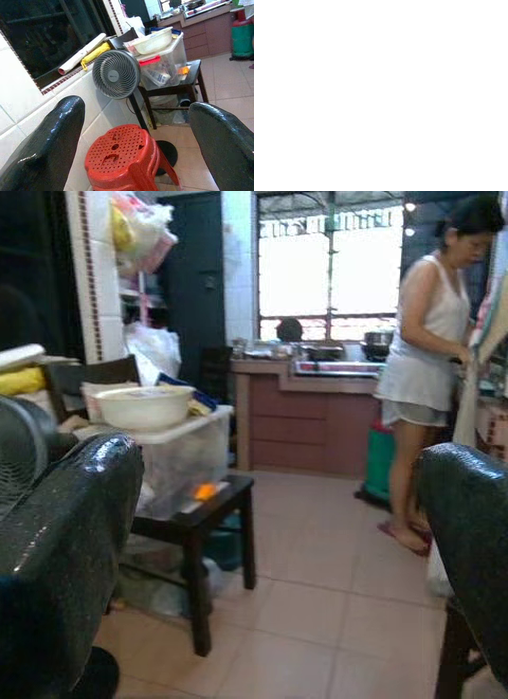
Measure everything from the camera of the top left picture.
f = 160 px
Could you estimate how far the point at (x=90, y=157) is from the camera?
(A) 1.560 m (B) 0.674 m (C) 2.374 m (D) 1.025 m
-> B
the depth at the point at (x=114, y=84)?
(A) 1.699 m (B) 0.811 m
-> B
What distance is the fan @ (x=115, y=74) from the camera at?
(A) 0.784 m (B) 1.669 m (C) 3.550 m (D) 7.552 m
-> A
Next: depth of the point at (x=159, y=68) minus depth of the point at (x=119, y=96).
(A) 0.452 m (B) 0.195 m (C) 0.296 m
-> B
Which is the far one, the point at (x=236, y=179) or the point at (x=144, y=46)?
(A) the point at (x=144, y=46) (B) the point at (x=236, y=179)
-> A
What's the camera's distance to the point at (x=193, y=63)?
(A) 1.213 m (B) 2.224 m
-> A
